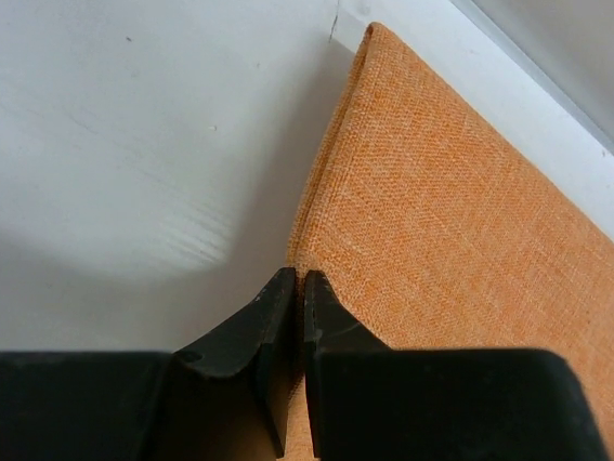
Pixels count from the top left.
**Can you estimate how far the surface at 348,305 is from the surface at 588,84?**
238mm.

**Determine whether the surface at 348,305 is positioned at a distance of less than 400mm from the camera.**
Yes.

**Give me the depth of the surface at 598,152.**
291mm.

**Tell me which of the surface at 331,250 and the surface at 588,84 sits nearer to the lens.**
The surface at 331,250.

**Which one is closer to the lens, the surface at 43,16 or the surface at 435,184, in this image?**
The surface at 43,16.

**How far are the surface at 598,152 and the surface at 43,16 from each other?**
334mm.

